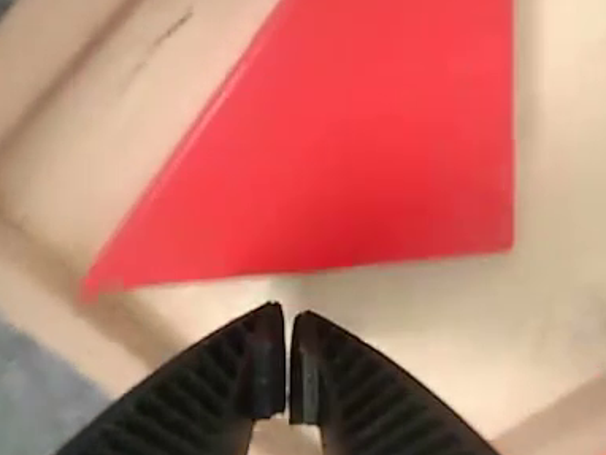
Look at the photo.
1. distance camera the red triangle @ (359,105)
No need to be exact.
About 10cm.
2. How far does the camera sit from point (213,43)? No need to be exact.
About 10cm.
3. Quick one: depth of point (440,241)? No need to be exact.
About 11cm.
4. Depth-wise, which is further back, point (595,145) or point (517,401)?
Point (517,401).
5. How far apart, point to point, are point (440,241) and point (275,27)? No need to be exact.
About 4cm.
6. distance the red triangle @ (359,105) and point (213,43)
No need to be exact.
About 2cm.
